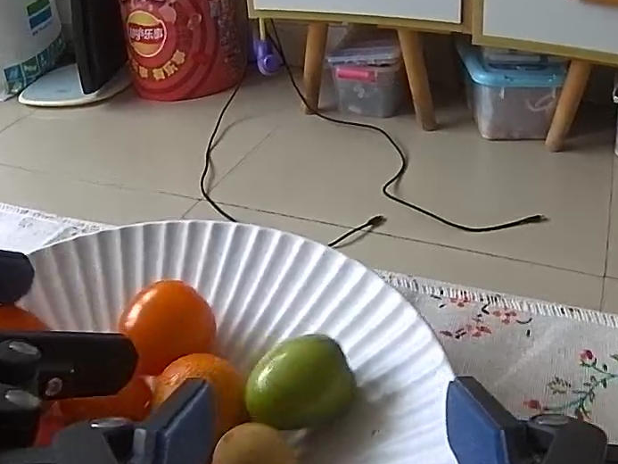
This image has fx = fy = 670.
which of the red bucket and the green fruit seen at (302, 381) does the camera see from farther away

The red bucket

the green fruit seen at (302, 381), width
Report lengths in meters.

~0.032 meters

